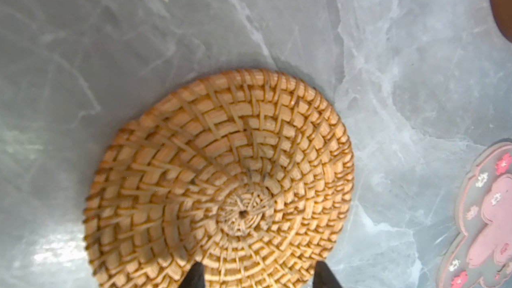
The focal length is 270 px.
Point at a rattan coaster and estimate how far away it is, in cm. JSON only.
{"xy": [217, 179], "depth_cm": 9.8}
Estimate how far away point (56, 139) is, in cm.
8.0
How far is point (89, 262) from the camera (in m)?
0.091
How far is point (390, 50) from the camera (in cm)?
12.0
